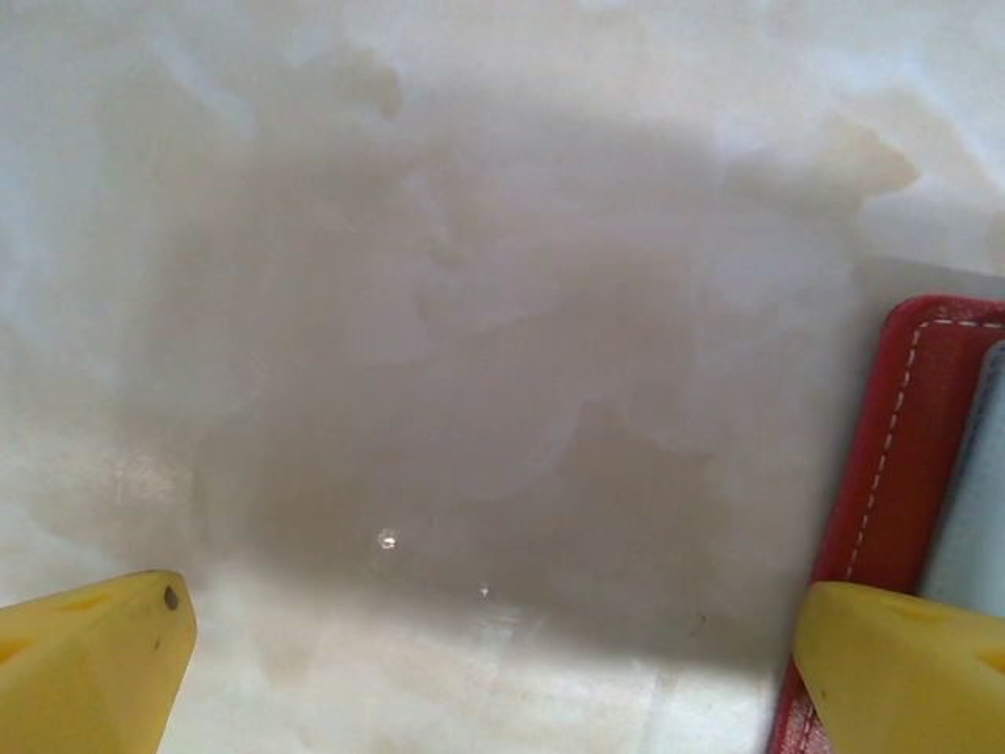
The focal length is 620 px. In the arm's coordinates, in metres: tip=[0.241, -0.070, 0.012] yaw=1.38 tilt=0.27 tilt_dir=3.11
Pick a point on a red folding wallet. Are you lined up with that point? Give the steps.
Red folding wallet: at (936, 338)
Going straight down, the gripper lands at: (498, 592)
Gap right in the image: about 0.059 m
Gap up in the image: about 0.041 m
Image right, in the arm's axes = (cos(yaw), sin(yaw)) = (cos(1.38), sin(1.38)) = (0.190, 0.982)
Image up, in the arm's axes = (-sin(yaw), cos(yaw)) = (-0.982, 0.190)
Move = gap right * image right + gap up * image up = 0.059 * (0.190, 0.982) + 0.041 * (-0.982, 0.190) = (-0.029, 0.066) m
Goal = tip + move = (0.241, -0.070) + (-0.029, 0.066) = (0.212, -0.004) m
Distance to move = sqrt((-0.029)^2 + 0.066^2) = 0.072 m
Lined up (within 0.02 m)? 0.072 >= 0.02, so no
